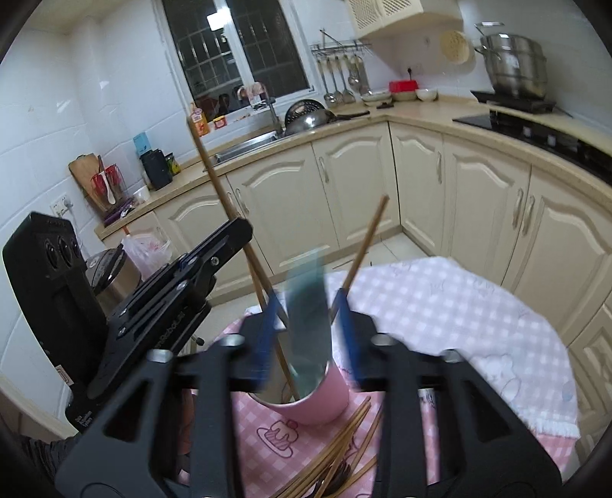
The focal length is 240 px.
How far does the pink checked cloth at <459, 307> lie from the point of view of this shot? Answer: ~0.27 m
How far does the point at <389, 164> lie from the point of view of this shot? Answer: ~1.20 m
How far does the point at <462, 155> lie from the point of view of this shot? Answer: ~0.69 m
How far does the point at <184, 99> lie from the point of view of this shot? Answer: ~1.23 m
